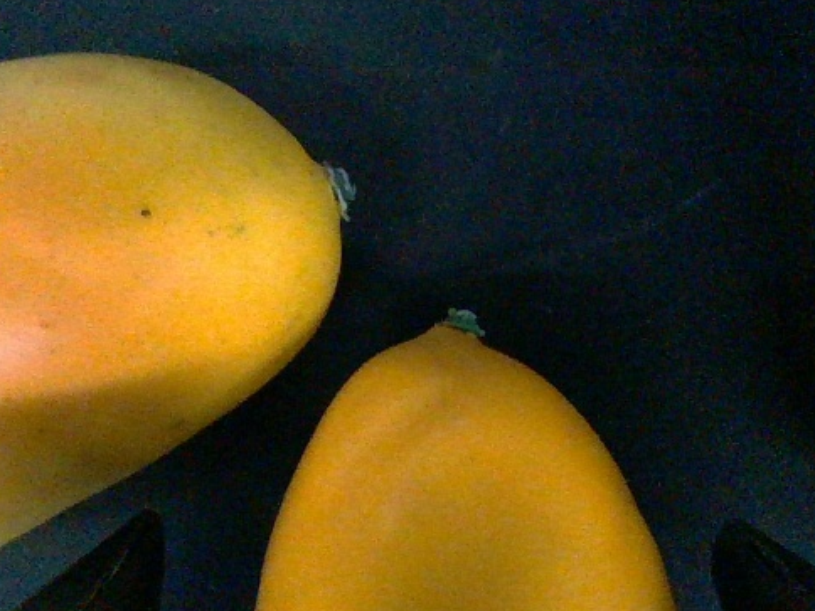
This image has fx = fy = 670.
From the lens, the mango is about 3 in away.
